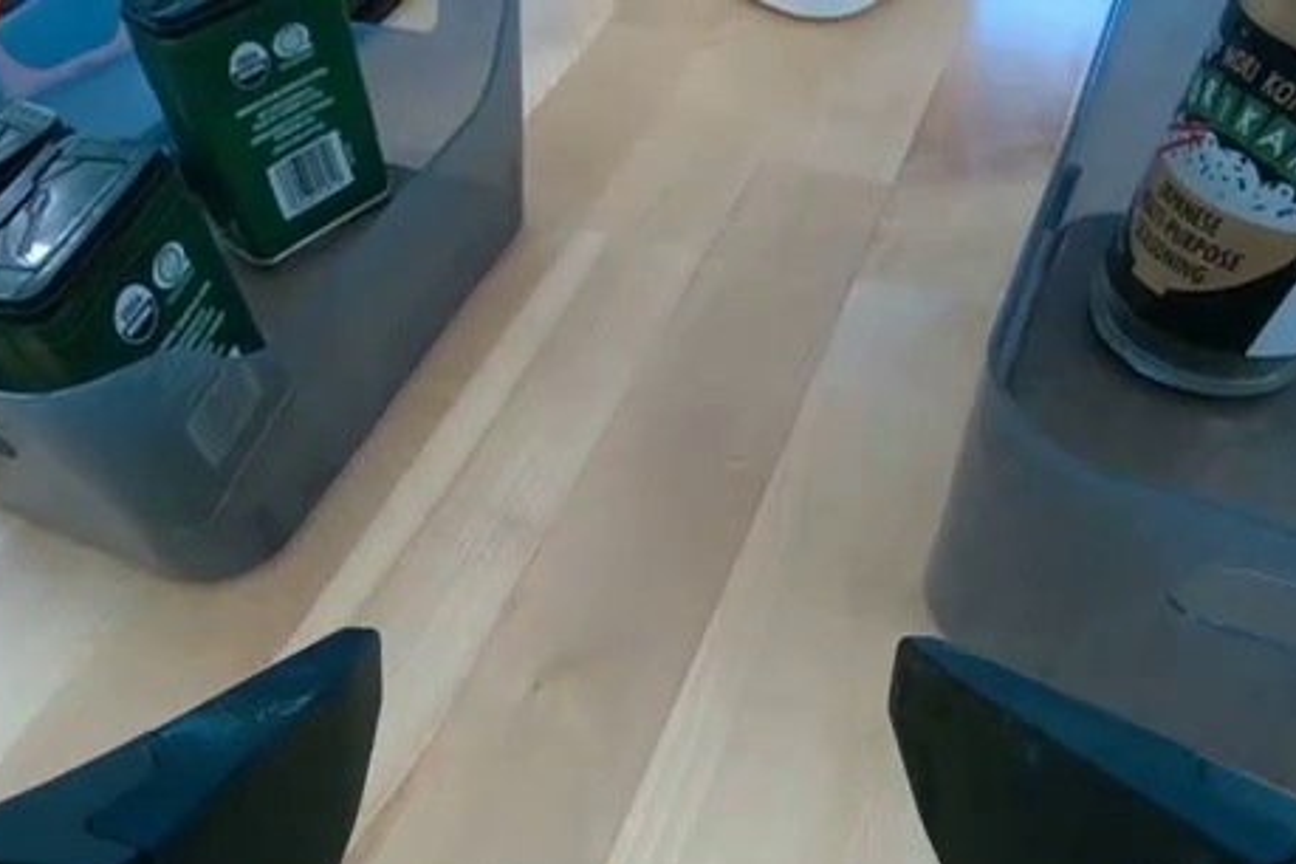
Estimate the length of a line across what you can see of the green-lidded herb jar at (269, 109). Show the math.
Physical size ≈ 5.9 cm
Edge pixels: (175, 141), (362, 78)
Size in the image = √((362 − 175)² + (141 − 78)²) = 197 px
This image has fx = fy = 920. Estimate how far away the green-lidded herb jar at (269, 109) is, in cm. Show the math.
Depth = focal length × physical size ÷ size in the image = 920 × 5.9 ÷ 197 = 27.6 cm
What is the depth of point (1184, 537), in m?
0.144
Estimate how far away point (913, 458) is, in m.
0.243
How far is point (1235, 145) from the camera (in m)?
0.198
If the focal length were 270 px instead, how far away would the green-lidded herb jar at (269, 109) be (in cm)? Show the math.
Depth = focal length × physical size ÷ size in the image = 270 × 5.9 ÷ 197 = 8.1 cm
